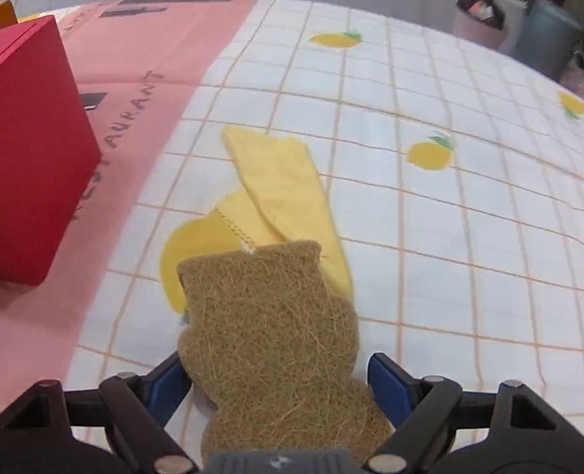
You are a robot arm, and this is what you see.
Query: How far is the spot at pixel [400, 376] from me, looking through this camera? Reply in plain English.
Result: The spot at pixel [400, 376] has a depth from the camera of 4.2 inches.
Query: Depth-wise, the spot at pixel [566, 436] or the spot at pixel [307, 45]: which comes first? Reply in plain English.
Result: Depth-wise, of the spot at pixel [566, 436] and the spot at pixel [307, 45], the nearer is the spot at pixel [566, 436].
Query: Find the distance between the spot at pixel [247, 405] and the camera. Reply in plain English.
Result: The estimated depth of the spot at pixel [247, 405] from the camera is 4.2 inches.
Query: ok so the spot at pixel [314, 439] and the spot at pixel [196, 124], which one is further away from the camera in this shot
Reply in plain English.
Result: Between the spot at pixel [314, 439] and the spot at pixel [196, 124], the greater distance from the camera belongs to the spot at pixel [196, 124].
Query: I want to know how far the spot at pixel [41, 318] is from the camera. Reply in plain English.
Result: Looking through the camera, the spot at pixel [41, 318] is about 6.5 inches away.
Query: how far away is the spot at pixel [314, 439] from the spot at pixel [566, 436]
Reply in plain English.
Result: Measured point to point, the spot at pixel [566, 436] and the spot at pixel [314, 439] are 2.9 inches apart.
